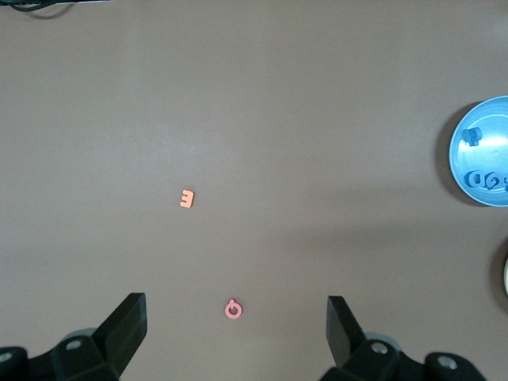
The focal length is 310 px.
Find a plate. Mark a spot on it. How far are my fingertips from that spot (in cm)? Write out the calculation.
Where the fingertips would meet: pixel (237, 310), depth ≈ 16.4 cm
Plate: pixel (479, 146), depth ≈ 56.9 cm
Ahead = object depth − fingertip depth = 56.9 − 16.4 = 40.5 cm
Right of the fingertips ≈ 42.5 cm
Down from the fingertips ≈ -15.1 cm
Distance = √(ahead² + right² + down²) = √(40.5² + 42.5² + (-15.1)²) = 60.6 cm
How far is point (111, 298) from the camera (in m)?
0.619
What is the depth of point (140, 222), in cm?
60.5
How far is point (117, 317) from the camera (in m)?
0.125
